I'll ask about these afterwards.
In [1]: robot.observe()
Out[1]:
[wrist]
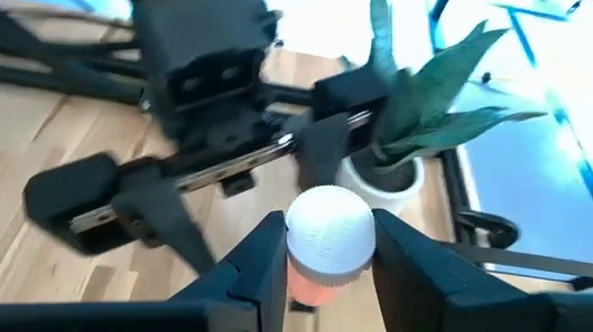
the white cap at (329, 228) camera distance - 4.0 inches
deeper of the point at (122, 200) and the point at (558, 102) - the point at (558, 102)
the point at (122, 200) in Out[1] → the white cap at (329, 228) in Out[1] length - 4.4 inches
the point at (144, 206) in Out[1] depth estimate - 6.8 inches
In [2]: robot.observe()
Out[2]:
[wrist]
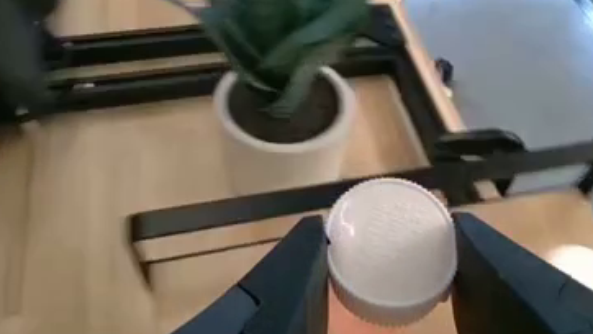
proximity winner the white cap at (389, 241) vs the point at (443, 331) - the white cap at (389, 241)
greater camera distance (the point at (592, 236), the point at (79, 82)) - the point at (79, 82)
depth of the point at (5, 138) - 17.2 inches
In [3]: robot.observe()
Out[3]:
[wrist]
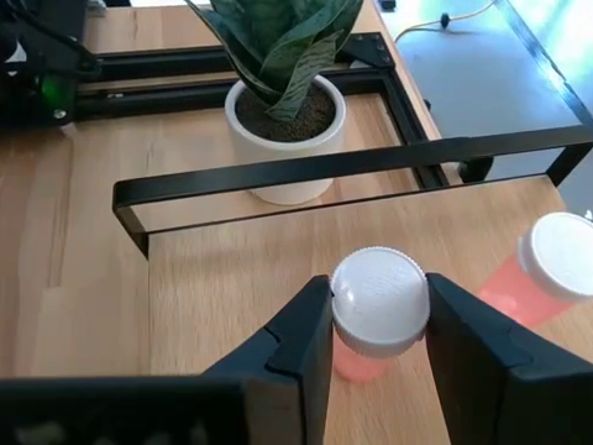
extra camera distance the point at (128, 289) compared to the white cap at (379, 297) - 8.6 inches
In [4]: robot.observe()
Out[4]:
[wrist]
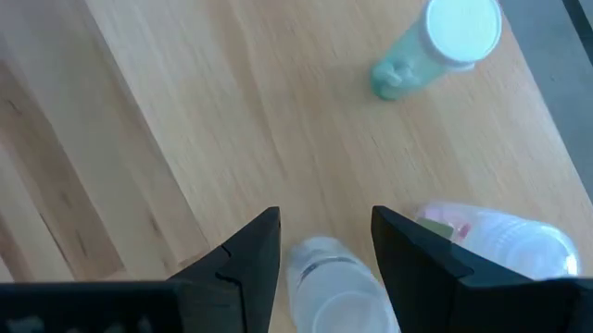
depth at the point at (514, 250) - 3.9 inches
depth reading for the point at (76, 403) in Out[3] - 1.5 inches
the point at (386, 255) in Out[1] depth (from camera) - 3.4 inches
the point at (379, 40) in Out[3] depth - 17.7 inches
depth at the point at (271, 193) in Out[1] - 17.8 inches
